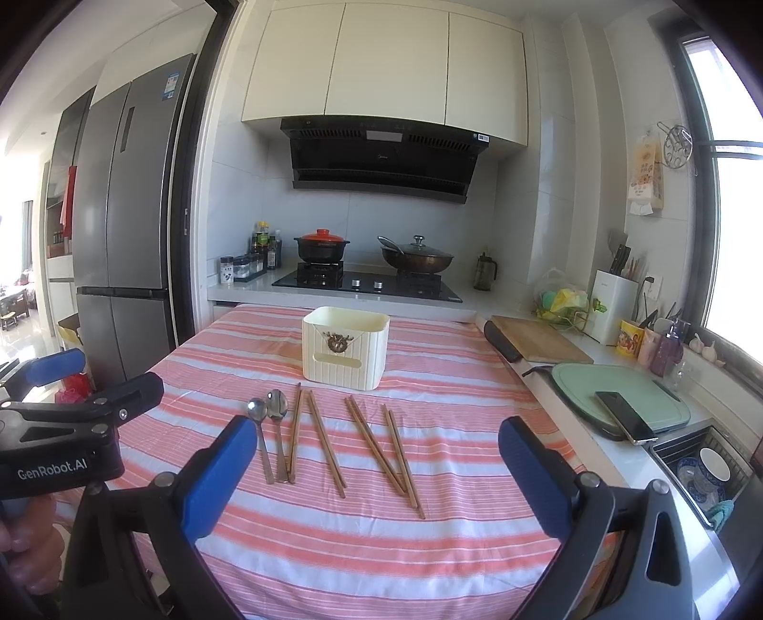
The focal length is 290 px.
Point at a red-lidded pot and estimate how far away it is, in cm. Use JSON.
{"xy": [319, 246], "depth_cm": 118.7}
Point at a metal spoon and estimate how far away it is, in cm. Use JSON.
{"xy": [255, 408], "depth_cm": 44.9}
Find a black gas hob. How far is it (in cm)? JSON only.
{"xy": [308, 276], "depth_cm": 122.8}
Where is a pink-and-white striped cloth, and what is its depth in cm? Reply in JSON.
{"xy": [295, 552], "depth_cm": 23.6}
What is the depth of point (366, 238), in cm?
150.7
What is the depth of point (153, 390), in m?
0.117
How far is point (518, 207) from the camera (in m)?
1.134
